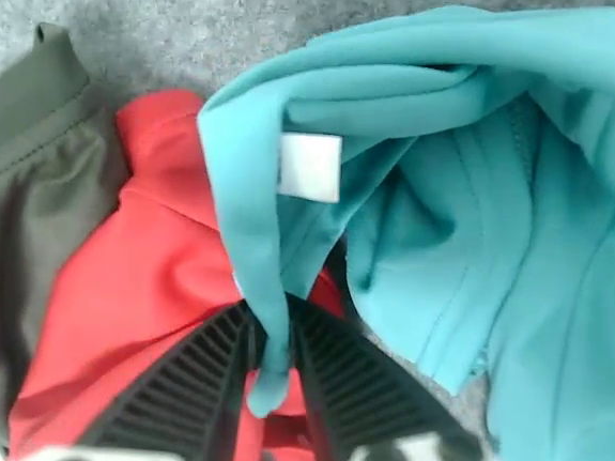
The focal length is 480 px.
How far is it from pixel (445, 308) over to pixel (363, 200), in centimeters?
3.8 cm

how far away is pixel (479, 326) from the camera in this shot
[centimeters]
13.9 cm

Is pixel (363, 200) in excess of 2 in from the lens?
yes

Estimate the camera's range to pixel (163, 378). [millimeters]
94 mm

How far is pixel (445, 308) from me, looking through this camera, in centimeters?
13.8 cm

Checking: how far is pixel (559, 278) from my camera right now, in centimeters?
13.7 cm

